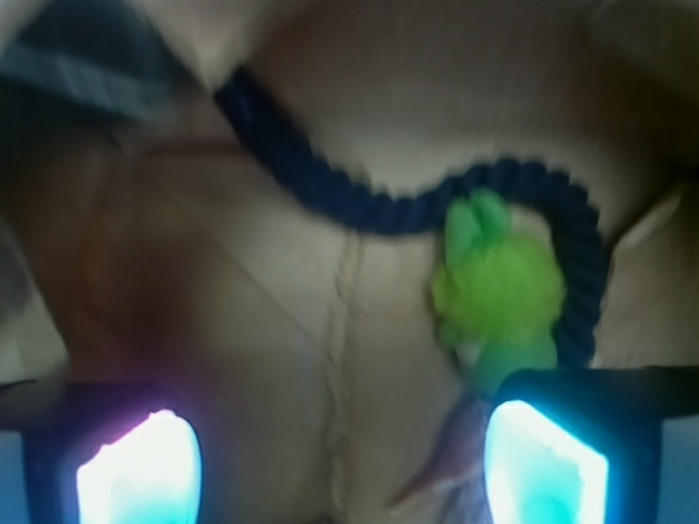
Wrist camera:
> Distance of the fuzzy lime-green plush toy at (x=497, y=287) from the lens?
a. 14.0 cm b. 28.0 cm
a
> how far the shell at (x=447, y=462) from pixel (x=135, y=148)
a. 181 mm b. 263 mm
a
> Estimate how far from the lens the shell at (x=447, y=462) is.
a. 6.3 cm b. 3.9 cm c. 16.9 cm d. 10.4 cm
c
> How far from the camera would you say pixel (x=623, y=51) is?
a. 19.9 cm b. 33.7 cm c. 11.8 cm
c
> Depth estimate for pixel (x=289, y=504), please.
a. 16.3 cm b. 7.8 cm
a
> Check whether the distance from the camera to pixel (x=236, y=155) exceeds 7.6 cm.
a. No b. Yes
b
